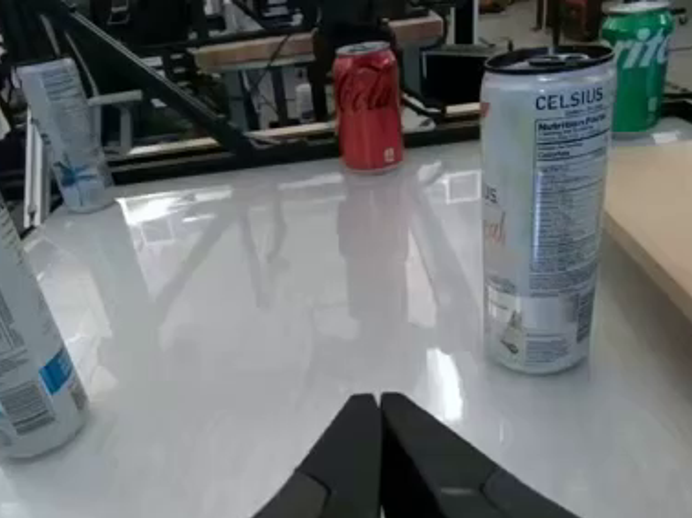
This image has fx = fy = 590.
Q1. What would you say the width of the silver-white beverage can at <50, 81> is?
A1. Width-wise, the silver-white beverage can at <50, 81> comes in at 0.054 m.

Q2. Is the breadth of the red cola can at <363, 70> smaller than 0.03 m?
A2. no

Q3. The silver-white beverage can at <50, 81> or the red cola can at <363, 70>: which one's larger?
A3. In reality, between the silver-white beverage can at <50, 81> and the red cola can at <363, 70>, the bigger object is the silver-white beverage can.

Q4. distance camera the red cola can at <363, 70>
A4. The estimated depth of the red cola can at <363, 70> from the camera is 0.592 m.

